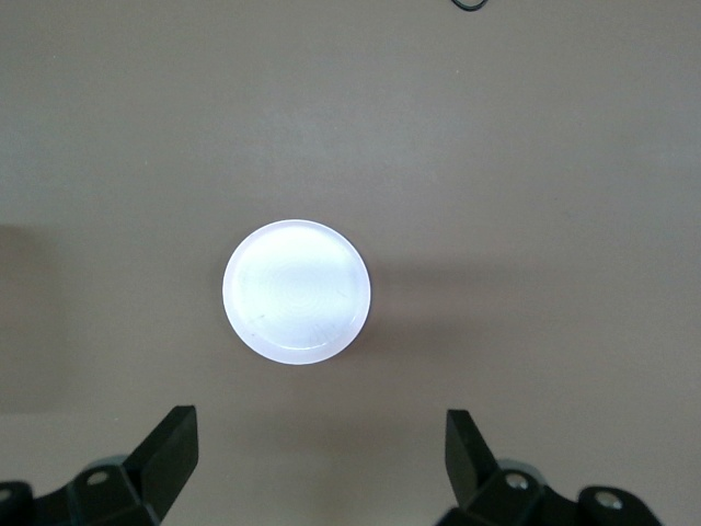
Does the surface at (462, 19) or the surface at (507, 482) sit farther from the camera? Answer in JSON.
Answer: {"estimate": "surface at (462, 19)"}
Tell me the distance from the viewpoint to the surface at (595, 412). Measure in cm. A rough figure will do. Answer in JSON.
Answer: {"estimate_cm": 57}
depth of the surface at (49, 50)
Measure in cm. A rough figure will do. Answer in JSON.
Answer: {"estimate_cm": 51}
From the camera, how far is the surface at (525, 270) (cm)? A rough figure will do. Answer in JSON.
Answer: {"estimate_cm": 54}
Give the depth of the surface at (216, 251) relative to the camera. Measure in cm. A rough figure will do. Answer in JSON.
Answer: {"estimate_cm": 54}
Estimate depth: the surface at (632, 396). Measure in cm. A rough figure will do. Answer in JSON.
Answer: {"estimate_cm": 56}
